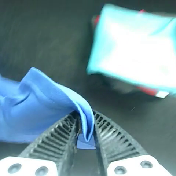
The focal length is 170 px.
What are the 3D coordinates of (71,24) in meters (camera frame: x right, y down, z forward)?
(-0.031, -0.119, 0.313)

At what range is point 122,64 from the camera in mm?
239

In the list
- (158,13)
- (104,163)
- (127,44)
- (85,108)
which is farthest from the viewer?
(158,13)

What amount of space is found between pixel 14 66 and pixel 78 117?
0.19 meters

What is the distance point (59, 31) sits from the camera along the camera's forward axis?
303mm

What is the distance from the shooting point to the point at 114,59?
240 mm

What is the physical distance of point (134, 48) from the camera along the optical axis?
25.7 cm

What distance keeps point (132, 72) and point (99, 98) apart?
81mm

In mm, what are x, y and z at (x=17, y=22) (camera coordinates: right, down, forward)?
(-120, -112, 289)

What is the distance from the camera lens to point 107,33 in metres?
0.27

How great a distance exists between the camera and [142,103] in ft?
1.02

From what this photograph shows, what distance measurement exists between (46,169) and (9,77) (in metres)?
0.22

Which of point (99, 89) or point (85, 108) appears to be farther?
point (99, 89)

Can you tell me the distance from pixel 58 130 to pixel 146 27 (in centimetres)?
26.1

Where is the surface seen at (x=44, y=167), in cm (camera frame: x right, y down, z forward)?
(-1.9, 3.4, 7.4)

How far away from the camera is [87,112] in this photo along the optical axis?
0.12 metres

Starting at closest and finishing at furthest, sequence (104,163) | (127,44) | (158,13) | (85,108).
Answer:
(104,163) < (85,108) < (127,44) < (158,13)

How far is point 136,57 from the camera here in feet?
0.82

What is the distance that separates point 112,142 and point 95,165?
199 millimetres

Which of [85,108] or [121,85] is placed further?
[121,85]

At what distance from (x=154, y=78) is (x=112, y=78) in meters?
0.07

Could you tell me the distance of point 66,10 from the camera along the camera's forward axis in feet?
1.04

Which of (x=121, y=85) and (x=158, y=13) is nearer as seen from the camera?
(x=121, y=85)
